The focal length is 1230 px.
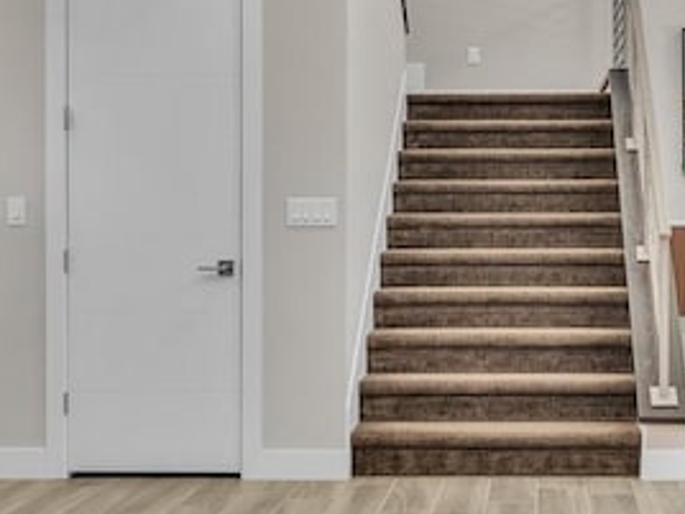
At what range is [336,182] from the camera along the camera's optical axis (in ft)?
18.2

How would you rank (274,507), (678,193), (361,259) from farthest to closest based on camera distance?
(678,193)
(361,259)
(274,507)

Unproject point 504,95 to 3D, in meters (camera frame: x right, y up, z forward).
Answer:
(1.06, 1.06, 7.97)

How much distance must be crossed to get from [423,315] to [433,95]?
7.38ft

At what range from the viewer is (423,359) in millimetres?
6021

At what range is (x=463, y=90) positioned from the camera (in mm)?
8991

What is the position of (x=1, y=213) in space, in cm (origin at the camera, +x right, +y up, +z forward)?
(-150, 20, 578)

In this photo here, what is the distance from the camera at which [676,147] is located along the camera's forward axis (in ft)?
28.2

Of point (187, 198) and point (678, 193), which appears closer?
point (187, 198)

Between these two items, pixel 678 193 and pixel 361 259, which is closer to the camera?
pixel 361 259

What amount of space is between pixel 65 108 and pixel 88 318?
94cm

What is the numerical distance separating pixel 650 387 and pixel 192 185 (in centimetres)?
224

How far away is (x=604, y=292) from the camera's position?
241 inches

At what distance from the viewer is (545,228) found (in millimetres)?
6711

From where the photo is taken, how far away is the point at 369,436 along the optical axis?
556cm

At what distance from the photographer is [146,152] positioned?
567cm

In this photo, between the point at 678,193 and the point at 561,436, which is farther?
the point at 678,193

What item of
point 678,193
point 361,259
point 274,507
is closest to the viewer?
point 274,507

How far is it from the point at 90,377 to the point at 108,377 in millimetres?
80

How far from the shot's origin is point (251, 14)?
18.2 feet

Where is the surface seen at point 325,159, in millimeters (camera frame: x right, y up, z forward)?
(-70, 435, 5543)

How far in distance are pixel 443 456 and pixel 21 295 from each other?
2013mm

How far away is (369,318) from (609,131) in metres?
2.29
